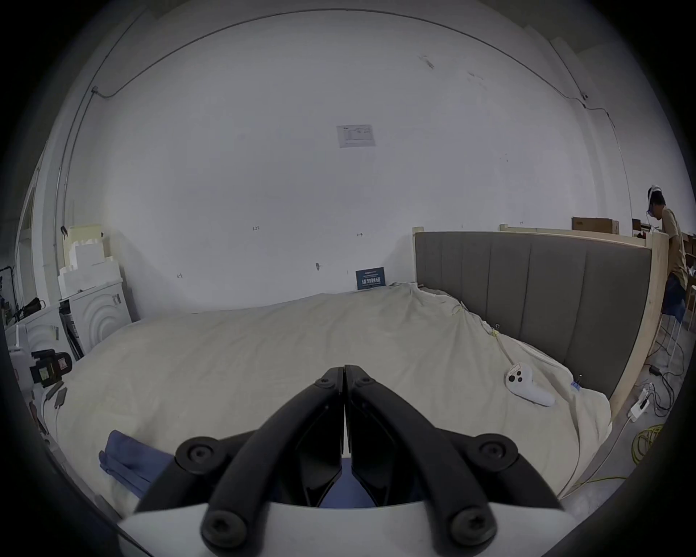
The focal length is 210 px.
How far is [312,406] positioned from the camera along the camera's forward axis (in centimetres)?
6.7

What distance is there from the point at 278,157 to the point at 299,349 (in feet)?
3.541

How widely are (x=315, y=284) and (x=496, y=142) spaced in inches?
72.19

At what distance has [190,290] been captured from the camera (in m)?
1.134

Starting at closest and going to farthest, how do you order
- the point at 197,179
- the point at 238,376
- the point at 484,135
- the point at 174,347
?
the point at 238,376 < the point at 174,347 < the point at 197,179 < the point at 484,135

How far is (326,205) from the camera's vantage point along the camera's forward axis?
1150 mm

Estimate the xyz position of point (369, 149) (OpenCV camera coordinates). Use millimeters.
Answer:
(131, -796, 1105)

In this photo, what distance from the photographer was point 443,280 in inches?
33.56

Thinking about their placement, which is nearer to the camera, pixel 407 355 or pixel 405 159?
pixel 407 355

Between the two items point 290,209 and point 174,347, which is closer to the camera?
point 174,347

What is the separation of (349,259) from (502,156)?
155.7 cm

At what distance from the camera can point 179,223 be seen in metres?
1.040

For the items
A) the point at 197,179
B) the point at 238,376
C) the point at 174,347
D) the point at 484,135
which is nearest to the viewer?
the point at 238,376

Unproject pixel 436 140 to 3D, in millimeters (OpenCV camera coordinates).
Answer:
(611, -955, 1129)

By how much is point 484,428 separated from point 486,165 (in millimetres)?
1693

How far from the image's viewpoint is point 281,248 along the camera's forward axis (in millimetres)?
1166

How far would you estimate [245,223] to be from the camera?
1.110m

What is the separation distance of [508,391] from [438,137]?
149.6 cm

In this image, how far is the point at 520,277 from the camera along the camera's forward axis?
41.9 cm

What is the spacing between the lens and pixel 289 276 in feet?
3.948

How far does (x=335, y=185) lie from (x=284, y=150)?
1.272ft

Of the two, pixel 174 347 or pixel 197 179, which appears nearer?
pixel 174 347

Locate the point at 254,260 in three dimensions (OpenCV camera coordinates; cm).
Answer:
(-56.7, -11.0, 115.9)
